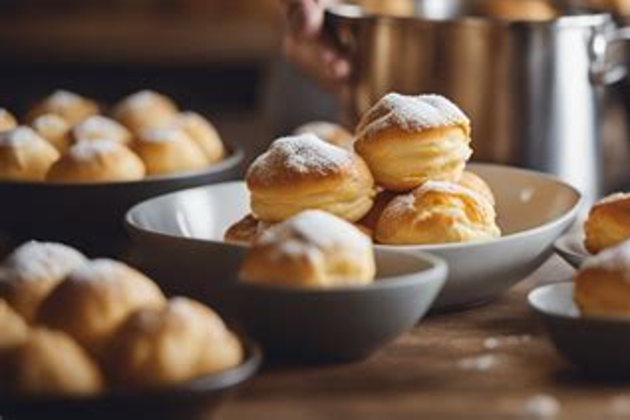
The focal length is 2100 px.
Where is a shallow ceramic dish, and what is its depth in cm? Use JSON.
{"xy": [470, 263], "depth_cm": 117.5}
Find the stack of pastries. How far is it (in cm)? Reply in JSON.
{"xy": [378, 178], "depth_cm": 119.8}
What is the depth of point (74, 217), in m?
1.321
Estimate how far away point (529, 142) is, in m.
1.460
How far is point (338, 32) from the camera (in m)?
1.570
